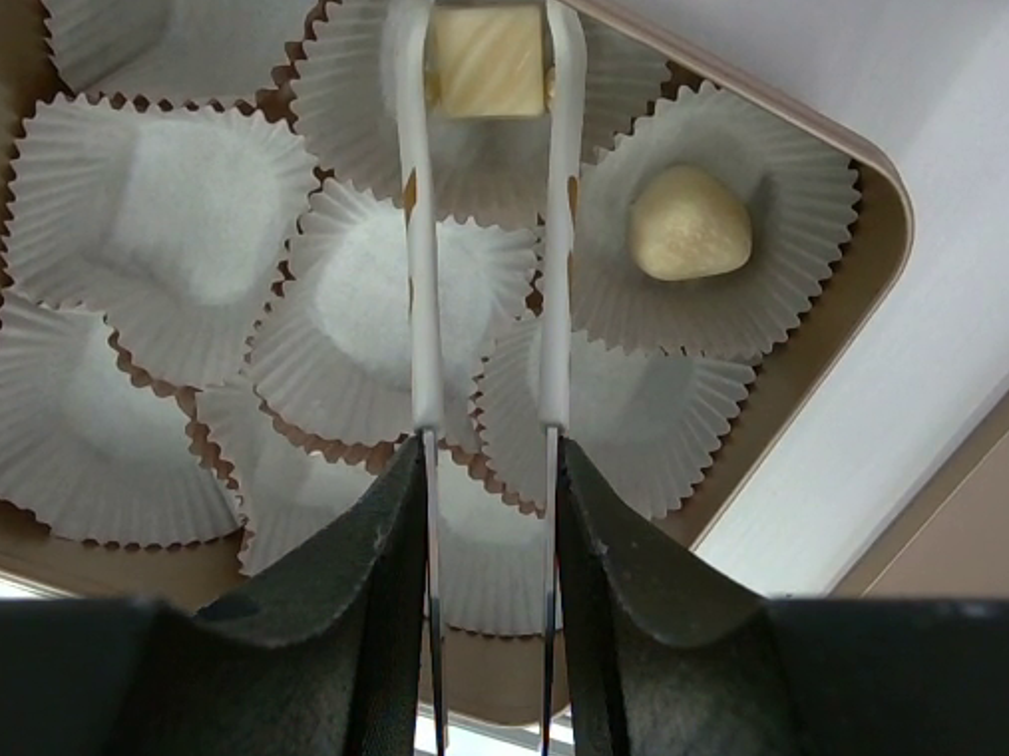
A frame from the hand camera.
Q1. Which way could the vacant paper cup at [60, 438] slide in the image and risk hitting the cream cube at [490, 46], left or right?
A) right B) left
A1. A

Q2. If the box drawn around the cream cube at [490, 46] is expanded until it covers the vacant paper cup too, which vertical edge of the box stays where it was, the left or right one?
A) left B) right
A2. B

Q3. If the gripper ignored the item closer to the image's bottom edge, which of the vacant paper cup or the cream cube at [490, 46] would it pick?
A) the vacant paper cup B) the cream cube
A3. B

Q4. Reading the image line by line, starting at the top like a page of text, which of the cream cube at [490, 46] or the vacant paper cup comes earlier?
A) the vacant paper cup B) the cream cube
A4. B

